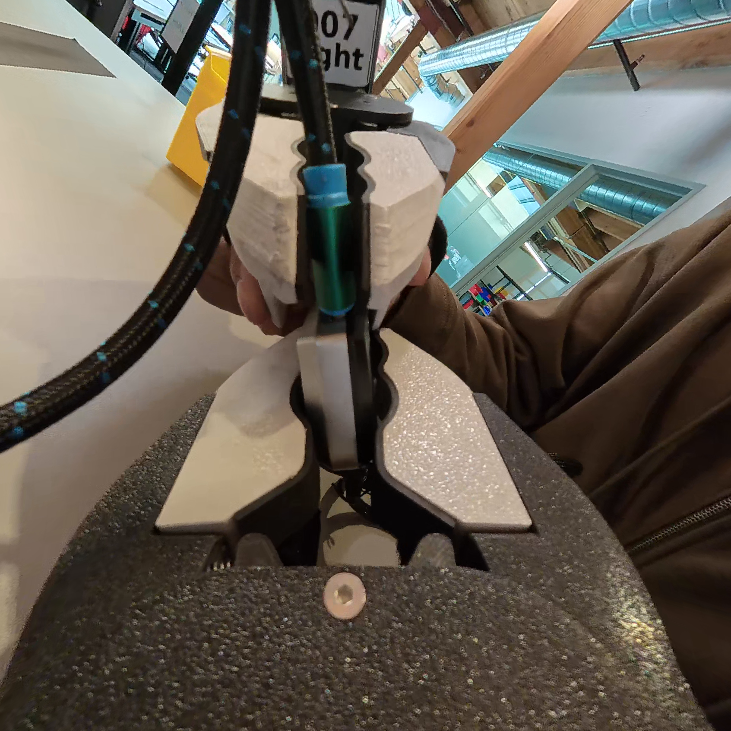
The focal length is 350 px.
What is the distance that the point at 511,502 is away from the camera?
0.069 meters

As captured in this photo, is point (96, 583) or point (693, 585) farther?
point (693, 585)

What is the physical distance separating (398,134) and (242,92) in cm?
8.5

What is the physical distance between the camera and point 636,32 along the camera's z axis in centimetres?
190.8

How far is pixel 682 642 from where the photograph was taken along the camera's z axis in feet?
0.799

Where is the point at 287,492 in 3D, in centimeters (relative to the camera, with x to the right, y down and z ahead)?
(-1.6, 2.5, 6.8)

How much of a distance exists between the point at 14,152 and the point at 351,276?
259mm

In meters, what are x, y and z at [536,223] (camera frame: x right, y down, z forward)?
(1.429, -1.206, 3.003)

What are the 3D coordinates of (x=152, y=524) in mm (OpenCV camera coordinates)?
(-39, 29, 61)

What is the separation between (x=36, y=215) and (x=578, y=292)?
1.415ft

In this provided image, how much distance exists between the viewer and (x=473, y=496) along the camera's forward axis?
0.069 metres

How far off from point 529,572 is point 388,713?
0.030m

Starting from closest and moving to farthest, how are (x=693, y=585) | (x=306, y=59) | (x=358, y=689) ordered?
(x=358, y=689) → (x=306, y=59) → (x=693, y=585)

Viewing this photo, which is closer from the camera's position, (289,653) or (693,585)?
(289,653)

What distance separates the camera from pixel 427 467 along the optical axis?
0.075 metres

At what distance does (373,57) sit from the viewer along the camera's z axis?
0.510 feet

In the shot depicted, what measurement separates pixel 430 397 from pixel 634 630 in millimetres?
55

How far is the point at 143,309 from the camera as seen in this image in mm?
64

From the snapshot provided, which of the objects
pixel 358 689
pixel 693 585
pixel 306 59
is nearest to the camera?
pixel 358 689

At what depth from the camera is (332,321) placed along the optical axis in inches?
3.40

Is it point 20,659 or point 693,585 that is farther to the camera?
point 693,585

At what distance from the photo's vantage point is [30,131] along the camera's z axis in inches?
8.53

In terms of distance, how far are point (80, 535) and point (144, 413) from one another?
110mm
